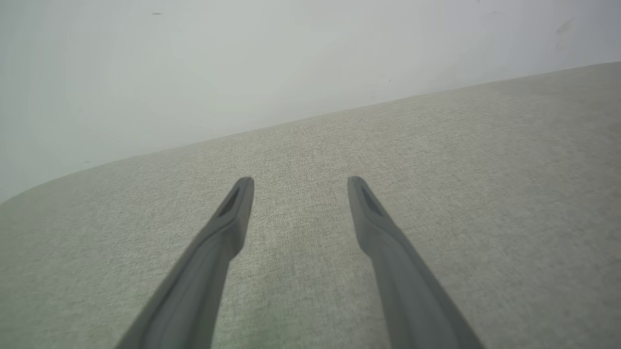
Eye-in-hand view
Find the depth of point x=502, y=299. Give it in mm. 107mm
Tell me how far into the scene point x=360, y=202 sits, measured from the camera. Give it in mm. 87mm
Which one is closer up, point x=535, y=134 or point x=293, y=44? point x=535, y=134
Depth ordering question: point x=138, y=35 in front of point x=531, y=335 relative to the camera? no
Depth estimate for point x=91, y=38, please. Give it in mm. 386mm
Point x=138, y=35 and point x=531, y=335: distance? Give it in mm. 576mm
